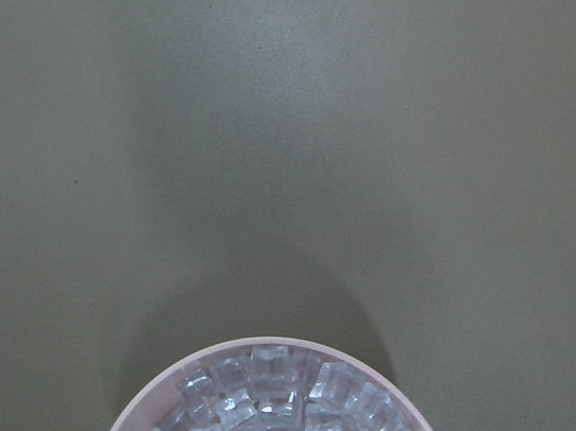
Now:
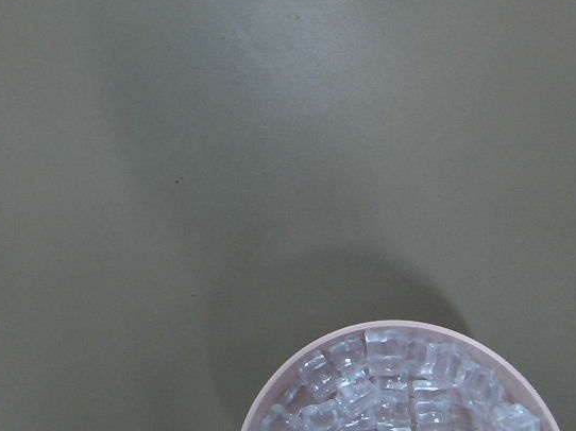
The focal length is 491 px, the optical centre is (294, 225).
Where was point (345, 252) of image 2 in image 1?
[253, 259]
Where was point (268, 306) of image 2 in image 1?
[168, 317]
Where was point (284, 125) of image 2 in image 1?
[192, 122]
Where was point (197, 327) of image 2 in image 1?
[91, 340]
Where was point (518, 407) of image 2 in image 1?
out of view
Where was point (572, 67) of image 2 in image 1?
[500, 63]
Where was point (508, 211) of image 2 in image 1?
[428, 218]
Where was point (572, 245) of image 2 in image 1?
[496, 255]
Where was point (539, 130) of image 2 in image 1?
[463, 130]
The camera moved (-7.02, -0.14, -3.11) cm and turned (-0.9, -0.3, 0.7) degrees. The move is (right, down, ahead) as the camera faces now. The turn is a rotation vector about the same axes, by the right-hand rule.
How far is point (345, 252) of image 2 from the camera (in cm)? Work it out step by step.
In image 1: (253, 259)
Lens distortion: small
With the camera's turn undone = (253, 259) rotated by (0.9, 0.3, -0.7) degrees = (256, 252)
Disparity in x = 256 - 345 = -89 px
Pixels from centre = 256 - 294 = -38 px
Depth = (focal length * move right - pixels from centre * move ahead) / disparity = (491 * (-7.02) - (-38) * (-3.11)) / (-89) = (-3446.82 - 118.18) / (-89) = -3565 / (-89) = 40.1 cm
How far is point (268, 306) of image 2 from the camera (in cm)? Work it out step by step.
In image 1: (168, 317)
Lens distortion: small
With the camera's turn undone = (168, 317) rotated by (0.9, 0.3, -0.7) degrees = (172, 310)
Disparity in x = 172 - 268 = -96 px
Pixels from centre = 172 - 294 = -122 px
Depth = (focal length * move right - pixels from centre * move ahead) / disparity = (491 * (-7.02) - (-122) * (-3.11)) / (-96) = (-3446.82 - 379.42) / (-96) = -3826.24 / (-96) = 39.9 cm
